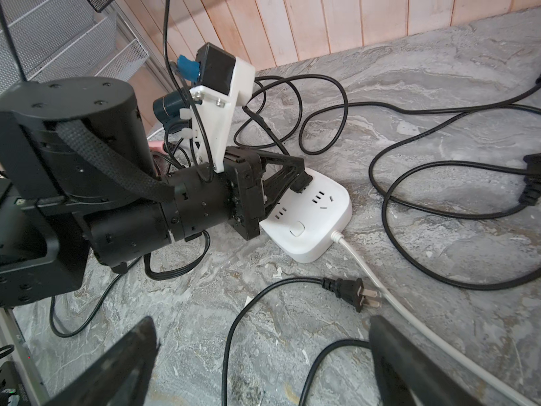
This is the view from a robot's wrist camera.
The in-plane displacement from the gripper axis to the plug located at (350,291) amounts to 8 centimetres to the right and 8 centimetres down.
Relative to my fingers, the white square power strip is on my right.
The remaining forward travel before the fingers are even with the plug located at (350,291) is 9 centimetres.
